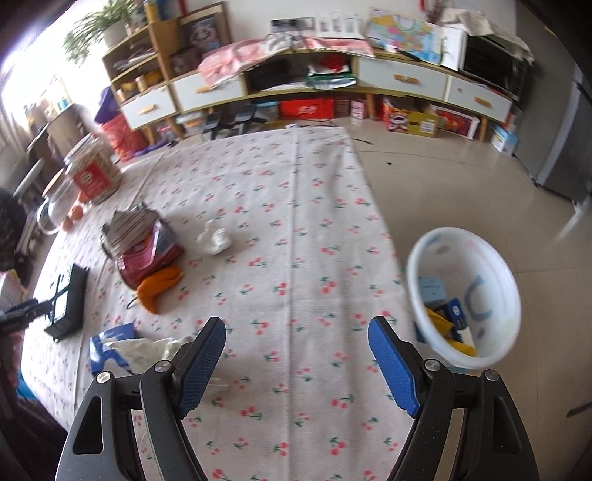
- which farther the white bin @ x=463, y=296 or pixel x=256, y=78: pixel x=256, y=78
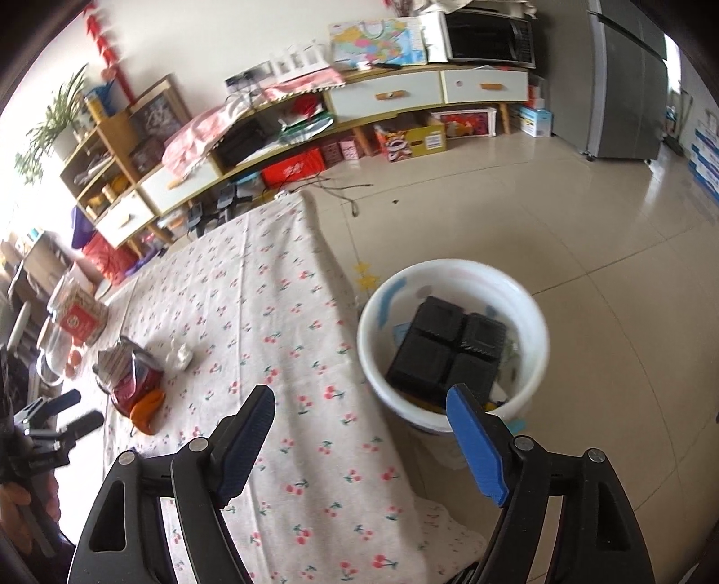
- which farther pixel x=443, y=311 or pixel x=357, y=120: pixel x=357, y=120
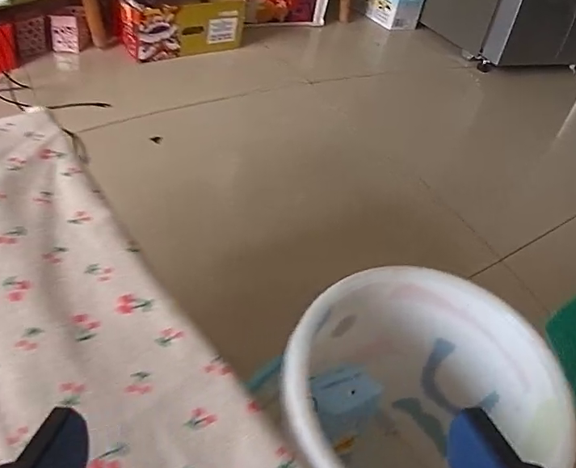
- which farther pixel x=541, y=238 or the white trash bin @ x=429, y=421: pixel x=541, y=238
